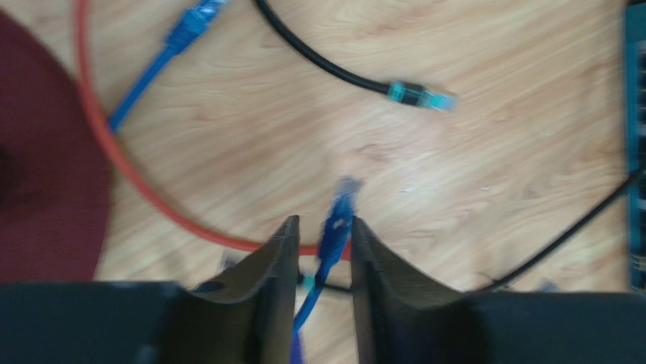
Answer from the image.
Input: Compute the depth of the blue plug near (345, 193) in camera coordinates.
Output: Roughly 22.9 cm from the viewpoint.
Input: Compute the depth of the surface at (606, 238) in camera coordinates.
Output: Roughly 29.7 cm from the viewpoint.
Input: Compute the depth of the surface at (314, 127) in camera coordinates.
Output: Roughly 21.1 cm from the viewpoint.
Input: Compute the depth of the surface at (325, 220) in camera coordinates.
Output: Roughly 23.1 cm from the viewpoint.
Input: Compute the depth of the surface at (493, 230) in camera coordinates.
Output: Roughly 26.6 cm from the viewpoint.
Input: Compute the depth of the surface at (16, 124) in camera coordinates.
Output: Roughly 17.0 cm from the viewpoint.
